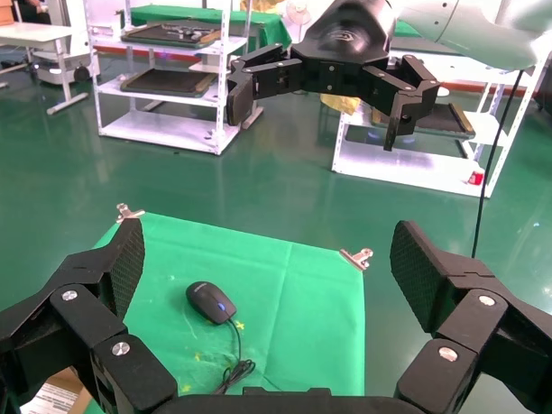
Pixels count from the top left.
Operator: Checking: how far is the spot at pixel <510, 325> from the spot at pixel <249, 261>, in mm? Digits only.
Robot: 734
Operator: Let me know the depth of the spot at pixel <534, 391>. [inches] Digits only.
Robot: 4.1
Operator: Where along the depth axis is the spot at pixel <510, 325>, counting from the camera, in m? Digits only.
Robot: 0.109
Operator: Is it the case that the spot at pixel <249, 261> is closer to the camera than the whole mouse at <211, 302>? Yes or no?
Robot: no
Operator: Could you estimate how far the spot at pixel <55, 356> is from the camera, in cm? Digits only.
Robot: 9.8
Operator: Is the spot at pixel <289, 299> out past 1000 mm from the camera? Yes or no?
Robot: no
